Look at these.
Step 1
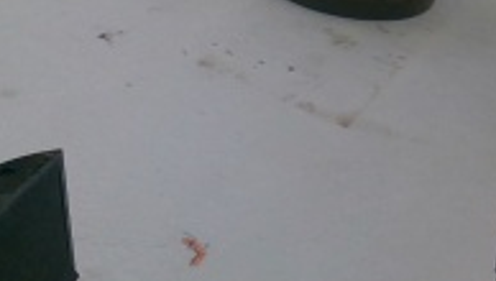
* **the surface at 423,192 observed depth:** 199mm.
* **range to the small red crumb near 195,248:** 165mm.
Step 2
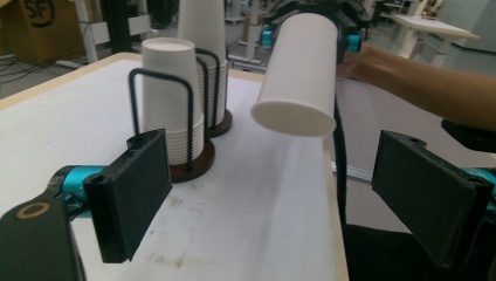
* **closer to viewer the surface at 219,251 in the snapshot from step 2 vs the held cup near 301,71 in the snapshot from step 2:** The held cup near 301,71 in the snapshot from step 2.
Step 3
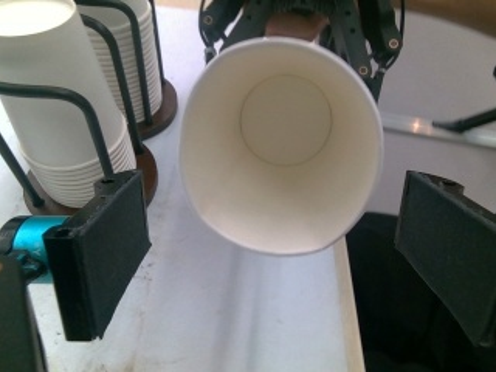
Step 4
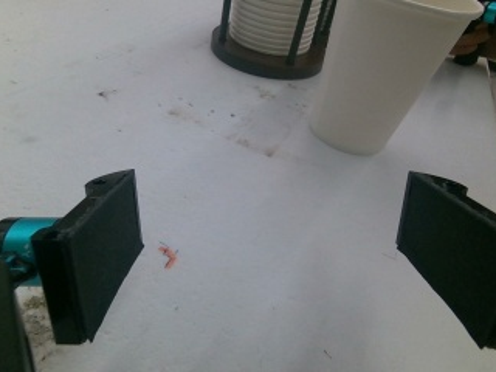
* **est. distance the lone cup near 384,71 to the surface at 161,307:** 160mm.
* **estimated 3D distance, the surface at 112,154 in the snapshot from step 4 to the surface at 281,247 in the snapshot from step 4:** 105mm.
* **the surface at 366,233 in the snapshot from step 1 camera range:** 179mm.
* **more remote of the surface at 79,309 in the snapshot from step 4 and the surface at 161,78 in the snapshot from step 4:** The surface at 161,78 in the snapshot from step 4.
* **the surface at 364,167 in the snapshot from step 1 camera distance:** 207mm.
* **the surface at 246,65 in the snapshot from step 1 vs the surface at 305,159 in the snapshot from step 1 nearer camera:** The surface at 305,159 in the snapshot from step 1.
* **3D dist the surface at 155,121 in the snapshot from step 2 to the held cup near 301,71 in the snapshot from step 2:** 179mm.
